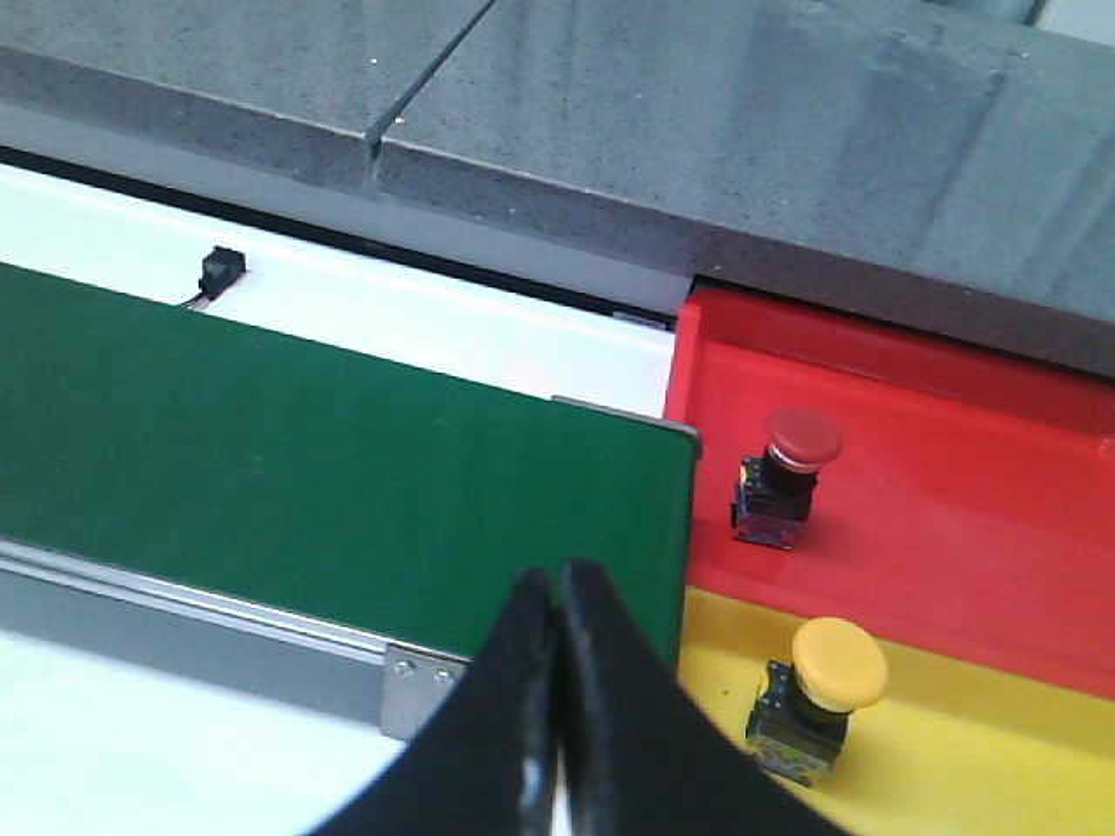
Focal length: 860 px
Operator: For a loop over y counting down from height-1 in top-left-origin pixel coordinates, which is reached first, the red button at (807, 436) or the yellow button at (838, 657)?
Robot: the yellow button
Operator: If a robot misplaced the yellow button at (838, 657) onto the black connector's location, which direction in the image fixes it, left or right?
Robot: right
Operator: Which side of the black connector, right or left in the image, would need padding to protect it from a sideways knock against the red button at (807, 436)?
Robot: right
Operator: If this photo were rotated 360 degrees, which side would the red button at (807, 436) be on, left or right?
Robot: right
Operator: If this scene were split into depth-ordered layers for compositing, would the layer for the yellow button at (838, 657) sit above the layer for the black connector?
Robot: yes
